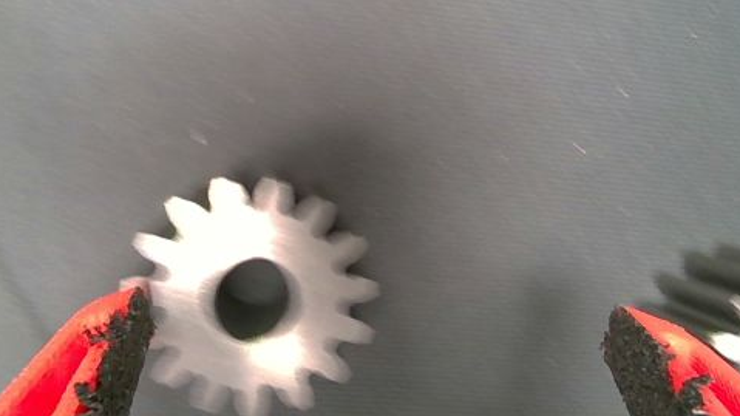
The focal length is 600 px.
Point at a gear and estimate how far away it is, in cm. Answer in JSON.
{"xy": [243, 228], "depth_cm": 10.1}
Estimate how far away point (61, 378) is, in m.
0.073
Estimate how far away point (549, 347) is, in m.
0.135
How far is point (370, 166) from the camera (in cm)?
12.7
